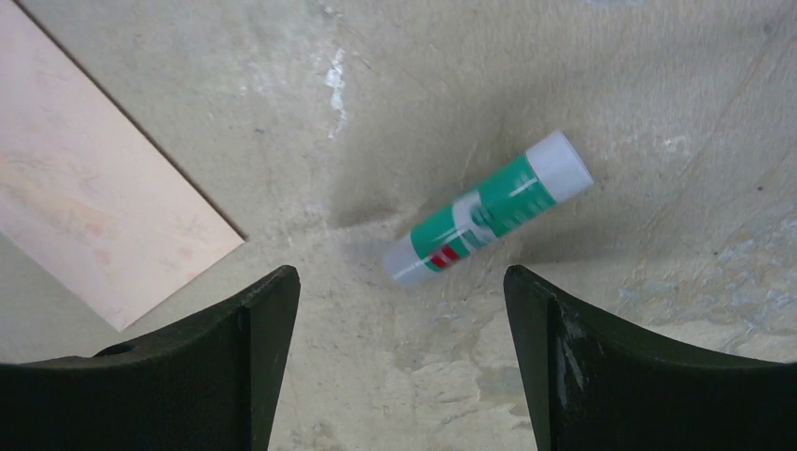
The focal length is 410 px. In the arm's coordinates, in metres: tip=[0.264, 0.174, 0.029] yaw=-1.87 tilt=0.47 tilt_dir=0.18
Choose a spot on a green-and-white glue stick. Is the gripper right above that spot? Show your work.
Green-and-white glue stick: pixel (546, 176)
Going straight down, the gripper lands at: (406, 289)
Error right in the image ~ 0.043 m
Error up in the image ~ 0.050 m
Image right, in the arm's axes = (cos(yaw), sin(yaw)) = (cos(-1.87), sin(-1.87)) = (-0.295, -0.956)
Image up, in the arm's axes = (-sin(yaw), cos(yaw)) = (0.956, -0.295)
Move = error right * image right + error up * image up = 0.043 * (-0.295, -0.956) + 0.050 * (0.956, -0.295) = (0.035, -0.056) m
New position = tip + move = (0.264, 0.174) + (0.035, -0.056) = (0.299, 0.118) m
Length of the move = sqrt(0.035**2 + (-0.056)**2) = 0.066 m
Lined up (within 0.02 m)? 0.066 >= 0.02, so no
